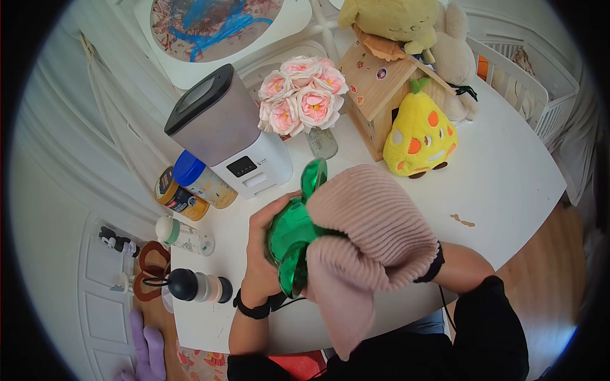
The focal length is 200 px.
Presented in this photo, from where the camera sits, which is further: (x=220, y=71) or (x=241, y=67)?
(x=241, y=67)

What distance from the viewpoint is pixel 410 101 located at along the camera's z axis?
1.015 ft

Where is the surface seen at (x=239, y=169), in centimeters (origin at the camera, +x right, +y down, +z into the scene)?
(-17.0, -4.1, 45.0)

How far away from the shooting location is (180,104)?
1.158 ft

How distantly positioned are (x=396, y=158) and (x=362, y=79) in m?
0.19

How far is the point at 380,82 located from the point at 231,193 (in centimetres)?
49.3

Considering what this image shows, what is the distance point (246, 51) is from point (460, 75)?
54.9 cm

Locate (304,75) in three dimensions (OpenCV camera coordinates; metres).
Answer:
(-0.010, -0.201, 0.313)

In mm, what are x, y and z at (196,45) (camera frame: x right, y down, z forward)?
(-320, -395, 372)

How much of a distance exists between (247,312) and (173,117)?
40.3 centimetres

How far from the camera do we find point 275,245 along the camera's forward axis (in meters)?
0.20

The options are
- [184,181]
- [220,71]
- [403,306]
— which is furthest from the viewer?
[184,181]

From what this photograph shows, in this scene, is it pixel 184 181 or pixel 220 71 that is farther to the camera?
pixel 184 181

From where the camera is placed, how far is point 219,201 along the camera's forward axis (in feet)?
1.78

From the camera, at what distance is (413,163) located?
370 millimetres

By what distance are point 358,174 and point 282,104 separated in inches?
10.34

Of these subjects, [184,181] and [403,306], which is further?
[184,181]

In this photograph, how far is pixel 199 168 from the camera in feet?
1.45

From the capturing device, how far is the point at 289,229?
0.670ft

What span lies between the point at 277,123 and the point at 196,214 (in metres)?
0.43

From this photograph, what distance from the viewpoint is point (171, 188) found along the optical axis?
1.512 ft

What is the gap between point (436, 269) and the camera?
0.617 ft

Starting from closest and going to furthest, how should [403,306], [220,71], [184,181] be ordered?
[403,306]
[220,71]
[184,181]
